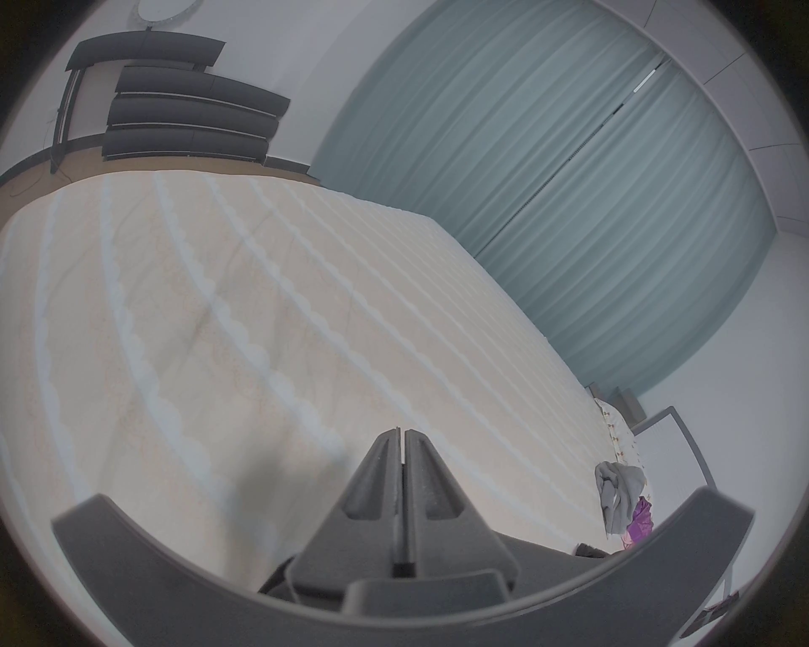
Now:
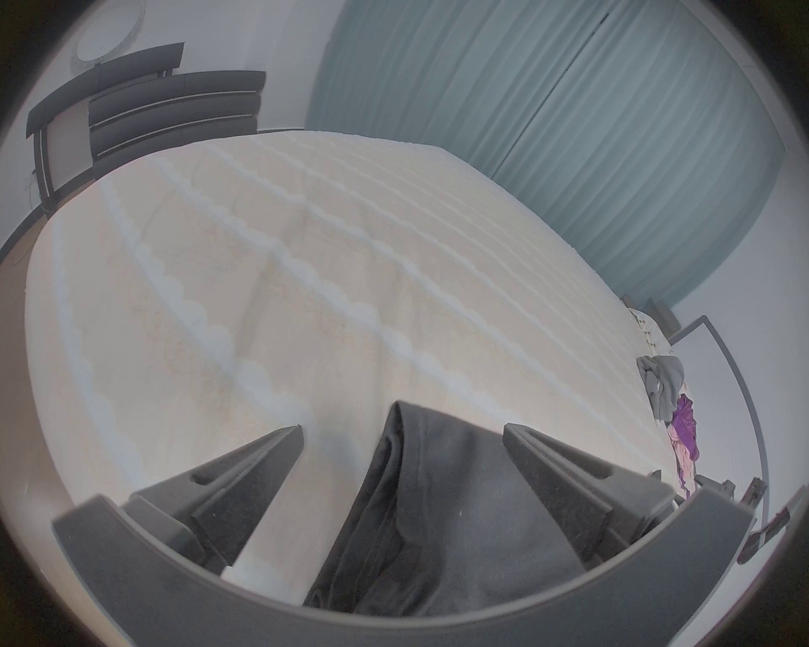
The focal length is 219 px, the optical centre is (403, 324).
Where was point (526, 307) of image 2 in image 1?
[472, 451]
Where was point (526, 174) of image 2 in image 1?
[513, 254]
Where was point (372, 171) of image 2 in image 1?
[332, 248]
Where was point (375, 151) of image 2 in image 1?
[353, 217]
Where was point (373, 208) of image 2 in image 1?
[304, 310]
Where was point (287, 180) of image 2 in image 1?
[215, 256]
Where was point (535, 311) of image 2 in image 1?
[483, 454]
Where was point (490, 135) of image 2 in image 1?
[484, 211]
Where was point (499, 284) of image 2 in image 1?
[443, 423]
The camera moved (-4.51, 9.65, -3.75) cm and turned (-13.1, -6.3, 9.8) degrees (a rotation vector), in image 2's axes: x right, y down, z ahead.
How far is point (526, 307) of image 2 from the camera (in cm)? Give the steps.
Match in image 1: (472, 451)
Lens distortion: too large to triangulate
Depth by eye ≈ 27.1 cm
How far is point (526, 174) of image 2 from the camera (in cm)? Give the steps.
Match in image 1: (513, 254)
Lens distortion: too large to triangulate
Depth by eye ≈ 107.0 cm
